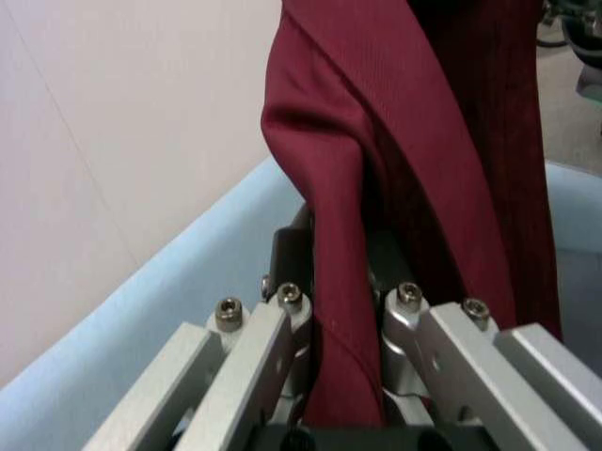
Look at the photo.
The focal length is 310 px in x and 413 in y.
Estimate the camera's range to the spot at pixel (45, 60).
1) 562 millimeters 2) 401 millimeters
1)
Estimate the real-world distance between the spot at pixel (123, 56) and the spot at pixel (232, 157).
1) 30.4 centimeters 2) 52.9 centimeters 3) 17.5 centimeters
1)
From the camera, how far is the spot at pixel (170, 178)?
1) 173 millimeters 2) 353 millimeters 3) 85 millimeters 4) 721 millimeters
4)
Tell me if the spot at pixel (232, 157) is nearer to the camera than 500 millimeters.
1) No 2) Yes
1)
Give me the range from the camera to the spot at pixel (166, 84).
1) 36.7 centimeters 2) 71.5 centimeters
2)
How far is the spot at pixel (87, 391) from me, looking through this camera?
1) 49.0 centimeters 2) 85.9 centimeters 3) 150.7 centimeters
1)
